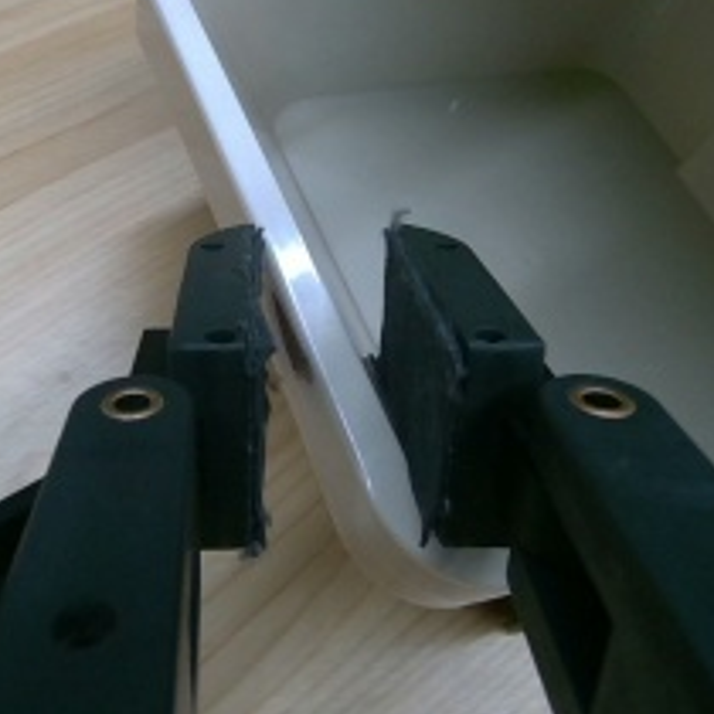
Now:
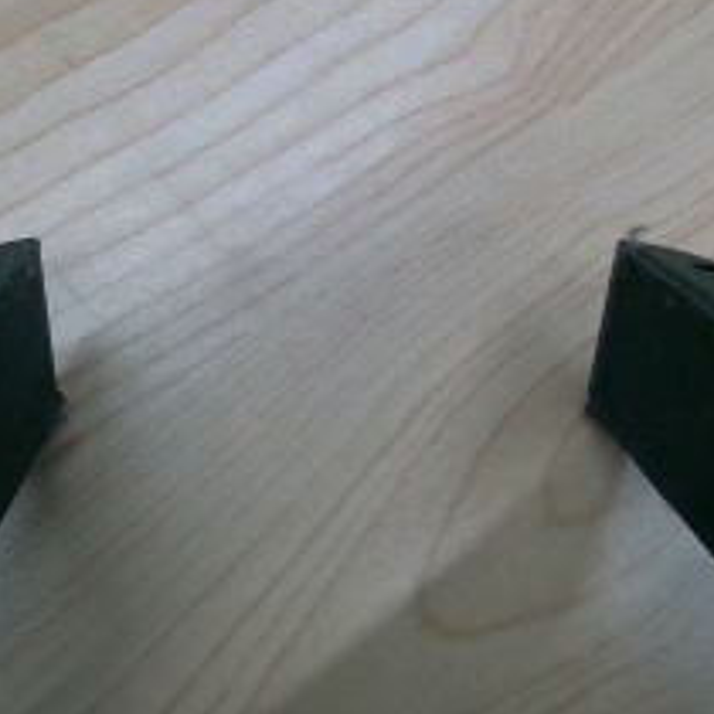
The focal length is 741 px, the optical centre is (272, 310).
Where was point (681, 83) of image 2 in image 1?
out of view
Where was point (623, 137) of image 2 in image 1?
out of view
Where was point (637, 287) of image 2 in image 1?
on the gripper
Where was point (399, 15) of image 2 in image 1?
out of view
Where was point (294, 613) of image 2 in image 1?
out of view
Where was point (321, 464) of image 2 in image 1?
out of view
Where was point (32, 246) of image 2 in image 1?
on the gripper
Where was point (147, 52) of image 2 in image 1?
out of view
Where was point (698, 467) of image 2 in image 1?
on the gripper
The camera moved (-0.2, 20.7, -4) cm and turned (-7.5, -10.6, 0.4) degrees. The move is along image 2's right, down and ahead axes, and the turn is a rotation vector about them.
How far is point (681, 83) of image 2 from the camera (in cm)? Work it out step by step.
Same point in image 1: out of view, so can't triangulate
Depth ≈ 12.8 cm
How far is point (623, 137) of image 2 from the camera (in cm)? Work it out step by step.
Same point in image 1: out of view, so can't triangulate
Depth ≈ 12.4 cm
